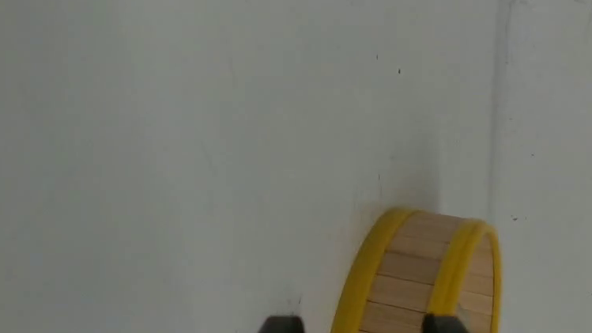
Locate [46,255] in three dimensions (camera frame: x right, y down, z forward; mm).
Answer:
(-55, 20, 161)

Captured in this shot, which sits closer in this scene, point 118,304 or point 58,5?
point 58,5

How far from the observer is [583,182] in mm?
823

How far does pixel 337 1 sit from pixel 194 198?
133mm

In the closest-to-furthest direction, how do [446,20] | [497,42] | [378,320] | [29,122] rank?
[29,122] → [378,320] → [446,20] → [497,42]

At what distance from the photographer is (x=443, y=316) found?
113mm

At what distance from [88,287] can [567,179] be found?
0.753 meters

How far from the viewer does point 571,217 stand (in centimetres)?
84.8

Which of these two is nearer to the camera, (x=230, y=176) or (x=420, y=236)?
(x=230, y=176)

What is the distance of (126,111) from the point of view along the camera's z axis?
0.183m

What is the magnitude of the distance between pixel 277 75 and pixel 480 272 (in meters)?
0.363

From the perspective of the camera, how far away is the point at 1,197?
0.484 feet

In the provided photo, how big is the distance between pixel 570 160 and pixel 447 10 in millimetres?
395

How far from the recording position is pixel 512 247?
0.899 meters

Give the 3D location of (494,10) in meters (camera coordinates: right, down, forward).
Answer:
(0.189, -0.149, 0.675)

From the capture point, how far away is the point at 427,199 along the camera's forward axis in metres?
0.517

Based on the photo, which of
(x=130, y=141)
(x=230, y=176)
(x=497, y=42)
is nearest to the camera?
(x=130, y=141)

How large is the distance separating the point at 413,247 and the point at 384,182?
42 mm

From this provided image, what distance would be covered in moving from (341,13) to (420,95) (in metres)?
0.157

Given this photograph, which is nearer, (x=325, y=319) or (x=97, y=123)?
(x=97, y=123)

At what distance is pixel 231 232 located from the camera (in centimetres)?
24.4

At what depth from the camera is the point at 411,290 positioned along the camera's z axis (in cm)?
39.7

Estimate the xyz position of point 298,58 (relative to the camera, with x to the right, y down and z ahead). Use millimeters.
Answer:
(1, -42, 279)
